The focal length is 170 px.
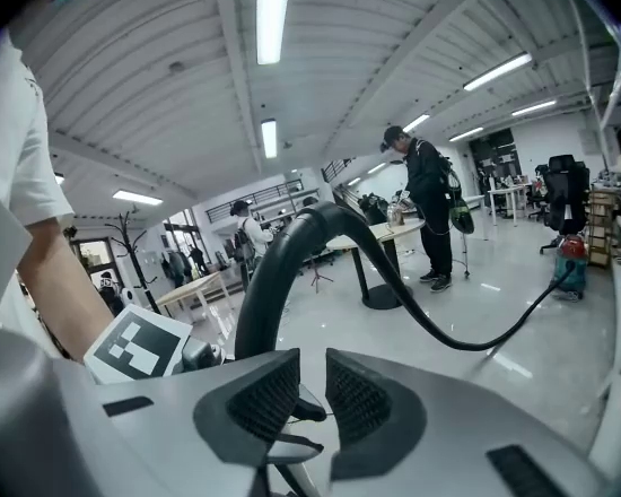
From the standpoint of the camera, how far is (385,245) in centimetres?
147.7

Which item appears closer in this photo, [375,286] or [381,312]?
[381,312]

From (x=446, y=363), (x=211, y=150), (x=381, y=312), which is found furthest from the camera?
(x=211, y=150)

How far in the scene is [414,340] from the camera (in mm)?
1034

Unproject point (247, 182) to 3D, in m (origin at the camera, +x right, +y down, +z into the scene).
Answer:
(-1.822, -1.955, 4.762)

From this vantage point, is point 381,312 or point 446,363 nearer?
point 446,363

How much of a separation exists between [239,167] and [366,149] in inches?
140.43

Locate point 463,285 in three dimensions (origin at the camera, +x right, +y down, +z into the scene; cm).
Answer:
(159.1, 34.4, 139.4)

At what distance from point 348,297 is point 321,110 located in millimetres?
3146

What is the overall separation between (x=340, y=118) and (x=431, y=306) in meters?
3.635

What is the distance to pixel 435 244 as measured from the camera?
4.814 feet

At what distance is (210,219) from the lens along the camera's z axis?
4.873 m

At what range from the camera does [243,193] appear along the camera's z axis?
4.957 m

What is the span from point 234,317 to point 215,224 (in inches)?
137.65

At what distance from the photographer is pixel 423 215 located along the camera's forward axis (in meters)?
1.444

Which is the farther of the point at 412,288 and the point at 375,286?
the point at 375,286

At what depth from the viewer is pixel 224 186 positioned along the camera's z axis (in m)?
4.488

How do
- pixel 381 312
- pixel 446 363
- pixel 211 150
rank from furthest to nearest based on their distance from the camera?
pixel 211 150
pixel 381 312
pixel 446 363

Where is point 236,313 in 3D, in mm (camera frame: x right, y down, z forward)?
(-1265, 1085, 2648)

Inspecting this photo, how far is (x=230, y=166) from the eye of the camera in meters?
3.513

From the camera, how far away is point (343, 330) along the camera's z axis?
1.449 metres

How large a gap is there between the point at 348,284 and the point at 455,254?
1.701 metres

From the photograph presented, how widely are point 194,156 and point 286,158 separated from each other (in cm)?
229.8
